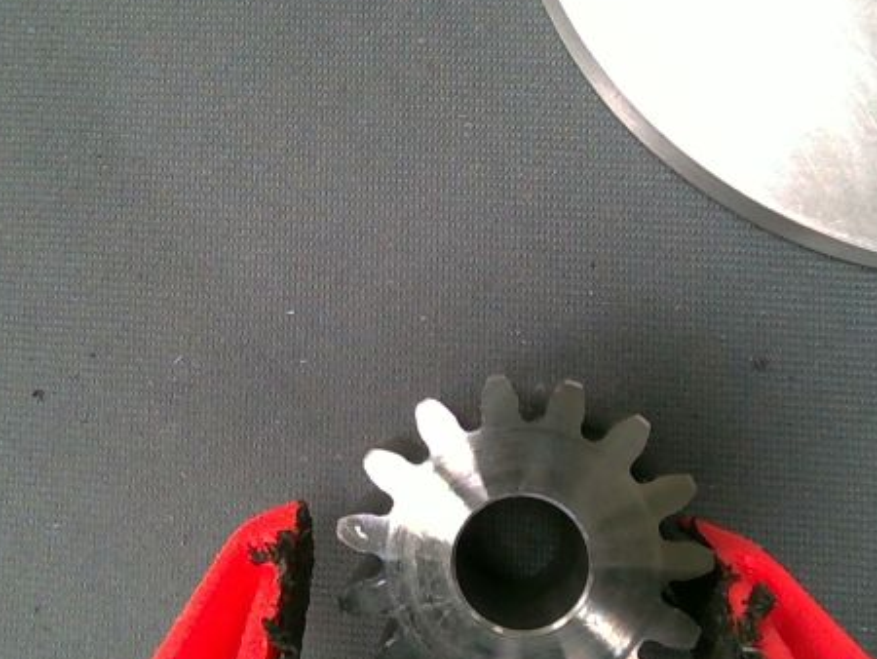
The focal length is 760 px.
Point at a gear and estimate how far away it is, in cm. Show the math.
Pixel: (515, 642)
Endpoints: (392, 510), (697, 635)
Span in the image = sqrt((697 - 392)^2 + (635 - 510)^2) = 330 px
Real span ≈ 3.6 cm
Distance = focal length * real span / span in the image = 760 * 3.6 / 330 = 8.3 cm
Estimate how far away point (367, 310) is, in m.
0.111
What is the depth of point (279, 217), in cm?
11.3
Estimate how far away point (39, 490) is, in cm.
11.2
